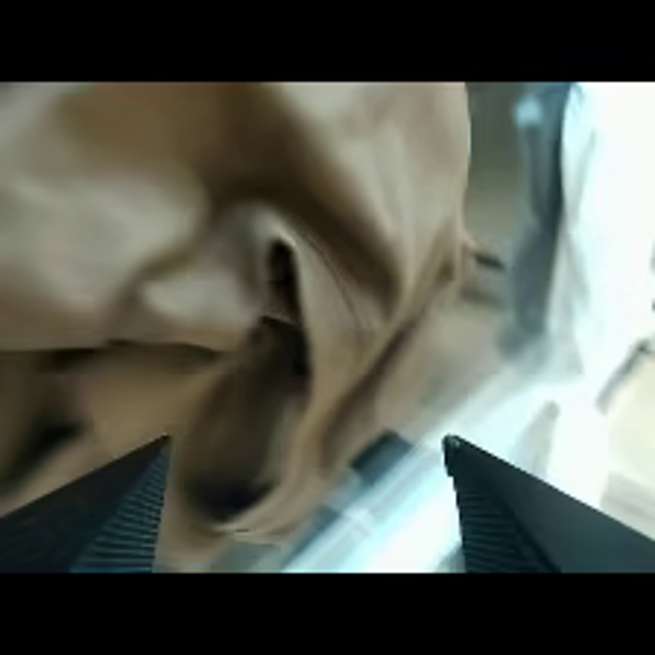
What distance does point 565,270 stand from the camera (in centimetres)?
56.3

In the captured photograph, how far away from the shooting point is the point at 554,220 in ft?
1.758

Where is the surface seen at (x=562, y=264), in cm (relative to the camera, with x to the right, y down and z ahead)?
(20.4, -6.0, 56.0)

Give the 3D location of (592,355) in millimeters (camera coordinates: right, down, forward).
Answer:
(256, 14, 629)

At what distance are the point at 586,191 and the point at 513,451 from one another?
257 mm

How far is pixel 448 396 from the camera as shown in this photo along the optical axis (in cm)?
54.6

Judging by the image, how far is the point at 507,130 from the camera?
474mm

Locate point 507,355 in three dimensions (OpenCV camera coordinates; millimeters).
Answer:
(173, 13, 606)

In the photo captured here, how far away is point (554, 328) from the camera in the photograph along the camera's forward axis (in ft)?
1.972

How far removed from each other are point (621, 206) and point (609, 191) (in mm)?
24

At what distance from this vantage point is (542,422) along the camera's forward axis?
2.204 ft

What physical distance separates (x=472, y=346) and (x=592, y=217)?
13.5 centimetres

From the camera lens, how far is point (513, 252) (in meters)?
0.546

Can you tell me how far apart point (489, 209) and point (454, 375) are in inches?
5.12

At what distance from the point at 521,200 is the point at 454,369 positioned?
5.40 inches

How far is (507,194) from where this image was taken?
0.508m

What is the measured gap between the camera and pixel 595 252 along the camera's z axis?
0.562 meters

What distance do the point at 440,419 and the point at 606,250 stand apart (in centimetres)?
19.5
